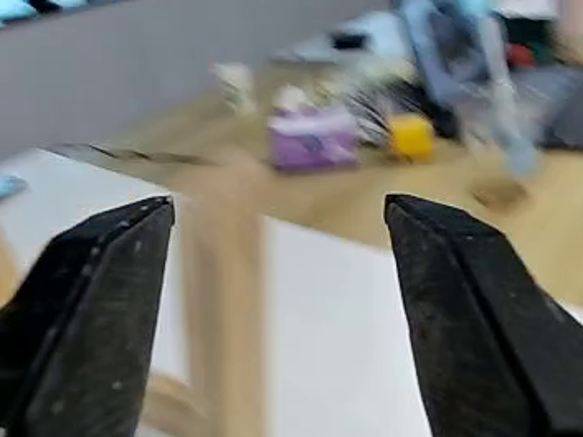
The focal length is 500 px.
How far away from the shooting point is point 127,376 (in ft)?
0.249

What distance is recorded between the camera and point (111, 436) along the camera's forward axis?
70 mm

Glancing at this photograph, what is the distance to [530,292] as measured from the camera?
6.5 centimetres

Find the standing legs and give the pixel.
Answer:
(228, 328)

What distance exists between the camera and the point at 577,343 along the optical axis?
60 mm

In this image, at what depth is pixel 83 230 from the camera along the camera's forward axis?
0.247 ft

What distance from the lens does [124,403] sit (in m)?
0.075

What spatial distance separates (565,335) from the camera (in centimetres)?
6.1

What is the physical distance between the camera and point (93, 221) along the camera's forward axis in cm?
8.0
